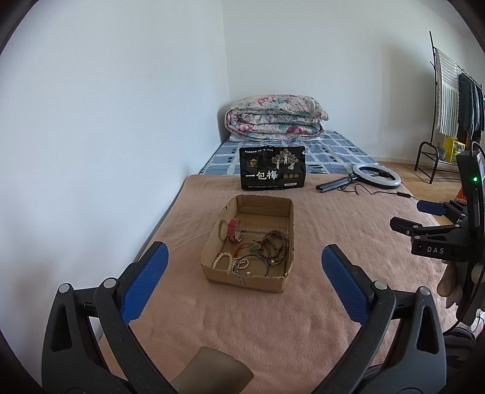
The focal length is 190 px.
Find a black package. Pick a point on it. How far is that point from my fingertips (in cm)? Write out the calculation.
Where the fingertips would meet: at (243, 240), depth ≈ 13.1 cm
Black package: at (266, 167), depth ≈ 63.6 cm
Ahead = object depth - fingertip depth = 63.6 - 13.1 = 50.5 cm
Right of the fingertips ≈ 8.1 cm
Down from the fingertips ≈ -11.7 cm
Total distance = sqrt(ahead^2 + right^2 + down^2) = sqrt(50.5^2 + 8.1^2 + (-11.7)^2) = 52.5 cm
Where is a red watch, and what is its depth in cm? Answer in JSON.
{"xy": [235, 235], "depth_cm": 42.4}
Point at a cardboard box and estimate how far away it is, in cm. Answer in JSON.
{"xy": [261, 214], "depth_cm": 53.2}
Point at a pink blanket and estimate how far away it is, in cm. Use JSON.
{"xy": [290, 337], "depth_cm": 23.5}
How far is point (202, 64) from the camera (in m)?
0.857
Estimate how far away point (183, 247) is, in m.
0.435
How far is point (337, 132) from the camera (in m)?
1.510
